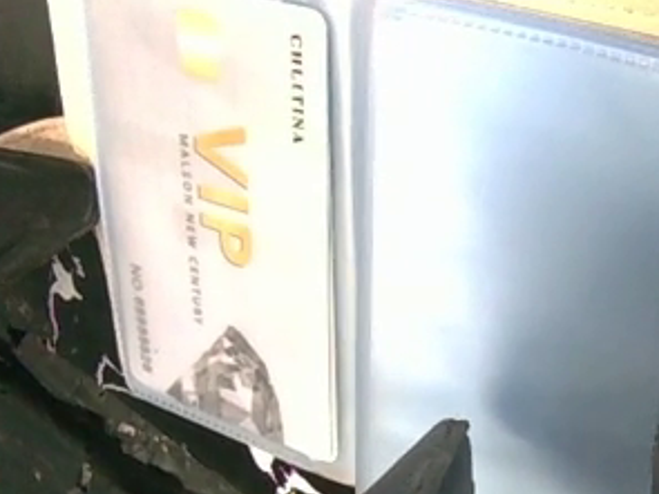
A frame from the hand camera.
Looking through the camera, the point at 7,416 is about 0.298m away.
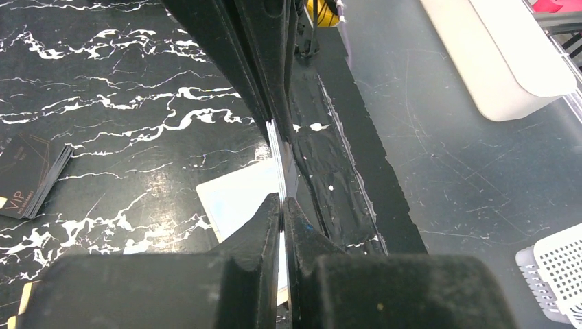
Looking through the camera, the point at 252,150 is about 0.386m away.
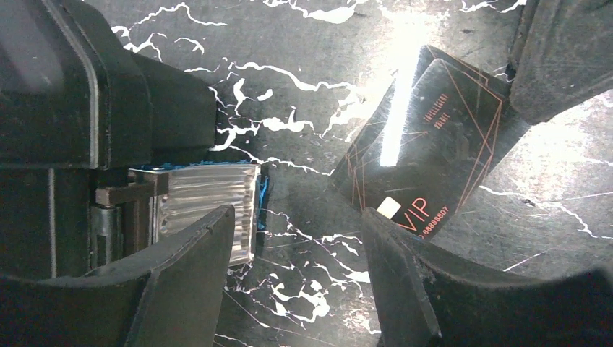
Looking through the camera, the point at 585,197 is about 0.149m away.
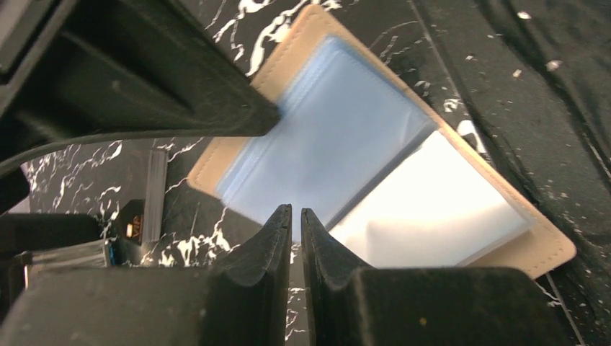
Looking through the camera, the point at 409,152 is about 0.148m away.
